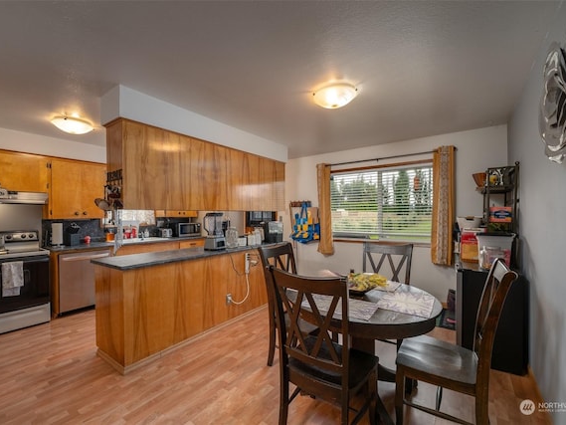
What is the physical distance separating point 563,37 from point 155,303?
3.34 m

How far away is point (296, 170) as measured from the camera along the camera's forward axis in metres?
5.14

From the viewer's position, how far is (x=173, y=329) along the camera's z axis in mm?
2569

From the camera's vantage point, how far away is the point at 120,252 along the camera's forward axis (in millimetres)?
3929

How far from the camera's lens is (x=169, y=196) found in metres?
2.74

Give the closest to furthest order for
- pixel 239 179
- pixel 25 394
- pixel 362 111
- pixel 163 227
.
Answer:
pixel 25 394 → pixel 362 111 → pixel 239 179 → pixel 163 227

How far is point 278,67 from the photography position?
1.99 m

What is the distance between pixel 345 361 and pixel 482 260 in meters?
1.87

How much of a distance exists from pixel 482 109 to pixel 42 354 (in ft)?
16.7

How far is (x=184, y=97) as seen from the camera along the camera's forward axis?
8.16ft

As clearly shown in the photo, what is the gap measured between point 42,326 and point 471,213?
558 centimetres

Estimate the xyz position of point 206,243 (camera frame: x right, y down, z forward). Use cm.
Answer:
(-92, 37, 317)

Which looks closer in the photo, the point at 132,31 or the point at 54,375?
the point at 132,31

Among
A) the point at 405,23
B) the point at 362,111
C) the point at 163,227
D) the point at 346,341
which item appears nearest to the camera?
the point at 346,341

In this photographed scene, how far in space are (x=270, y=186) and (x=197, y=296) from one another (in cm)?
202

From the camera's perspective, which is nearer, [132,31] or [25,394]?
[132,31]

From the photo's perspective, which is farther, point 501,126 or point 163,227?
point 163,227

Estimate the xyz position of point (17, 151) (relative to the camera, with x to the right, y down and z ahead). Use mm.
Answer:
(-3425, -781, 3330)

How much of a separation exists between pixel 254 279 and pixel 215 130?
6.39ft

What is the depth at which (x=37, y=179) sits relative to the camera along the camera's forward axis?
11.4ft

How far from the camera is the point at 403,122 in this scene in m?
3.25

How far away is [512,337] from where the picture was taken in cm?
223

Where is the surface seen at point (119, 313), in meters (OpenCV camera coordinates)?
(-1.40, 0.86, 2.25)
